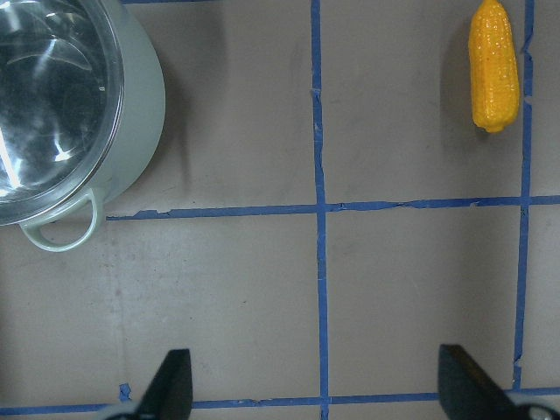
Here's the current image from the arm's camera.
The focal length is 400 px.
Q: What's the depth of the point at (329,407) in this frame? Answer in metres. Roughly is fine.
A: 0.50 metres
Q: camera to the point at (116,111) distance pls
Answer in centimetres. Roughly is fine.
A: 32 centimetres
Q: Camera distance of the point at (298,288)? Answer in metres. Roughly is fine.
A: 0.48 metres
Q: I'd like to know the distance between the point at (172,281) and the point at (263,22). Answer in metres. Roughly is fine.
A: 0.31 metres
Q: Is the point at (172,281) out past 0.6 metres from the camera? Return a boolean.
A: false
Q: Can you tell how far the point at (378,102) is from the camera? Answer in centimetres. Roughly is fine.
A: 45 centimetres
